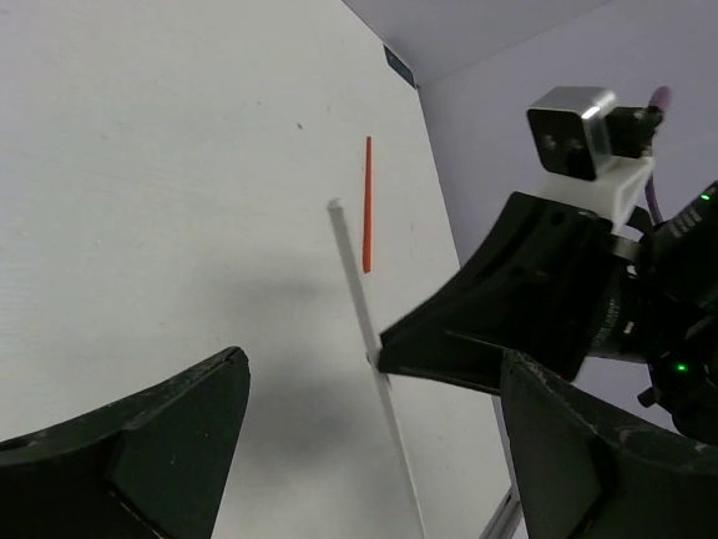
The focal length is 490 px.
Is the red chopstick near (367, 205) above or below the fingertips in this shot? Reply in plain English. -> In the shot, the red chopstick near (367, 205) is above the fingertips.
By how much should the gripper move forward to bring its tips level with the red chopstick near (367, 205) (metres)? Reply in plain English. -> Moving straight along its axis, the tool tip reaches the level of the red chopstick near (367, 205) after 0.346m.
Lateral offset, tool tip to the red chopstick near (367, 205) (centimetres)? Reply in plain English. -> Laterally, the red chopstick near (367, 205) lies away from the gripper tips by 2.2cm to the left.
